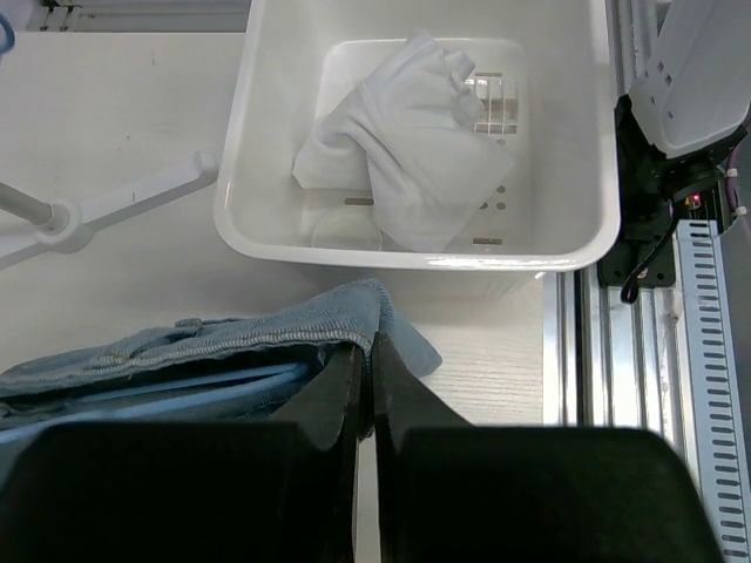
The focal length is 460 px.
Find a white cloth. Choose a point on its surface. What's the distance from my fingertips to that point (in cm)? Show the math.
Where the fingertips would meet: at (371, 345), depth ≈ 14.9 cm
White cloth: at (400, 137), depth ≈ 37.3 cm
Forward = object depth - fingertip depth = 37.3 - 14.9 = 22.4 cm
Right of the fingertips ≈ 2.1 cm
Down from the fingertips ≈ -14.0 cm
Distance = √(forward² + right² + down²) = √(22.4² + 2.1² + (-14.0)²) = 26.5 cm
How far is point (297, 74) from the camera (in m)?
0.45
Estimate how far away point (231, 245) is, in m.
0.32
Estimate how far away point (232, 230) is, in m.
0.32
